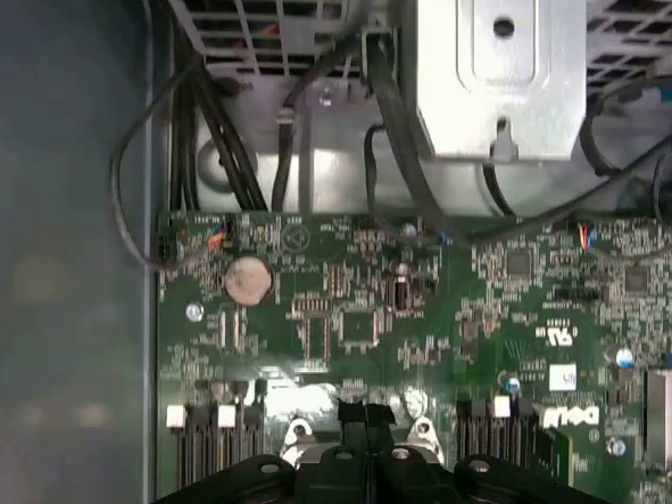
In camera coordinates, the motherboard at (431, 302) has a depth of 8 in.
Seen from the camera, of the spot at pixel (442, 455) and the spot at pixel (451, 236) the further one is the spot at pixel (442, 455).
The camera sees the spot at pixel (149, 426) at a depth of 8 in.
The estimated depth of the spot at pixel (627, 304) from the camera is 8 in.
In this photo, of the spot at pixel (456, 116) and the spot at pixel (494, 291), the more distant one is the spot at pixel (494, 291).
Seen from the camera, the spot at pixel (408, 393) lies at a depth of 8 in.
